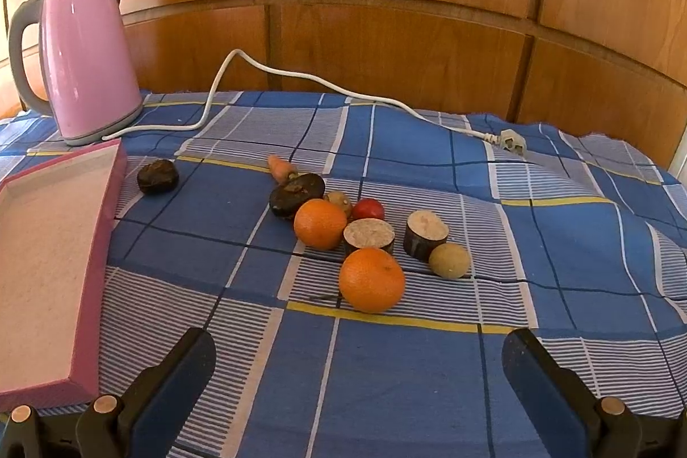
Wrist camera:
Input: Sweeping your gaze down the frame from its upper edge, which would you notice first, the red fruit at <367, 207> or the large orange at <370, 282>?
Output: the red fruit
Input: If this photo were flipped horizontally, which side would the tan round fruit at <449, 261> be on, left or right?
Output: left
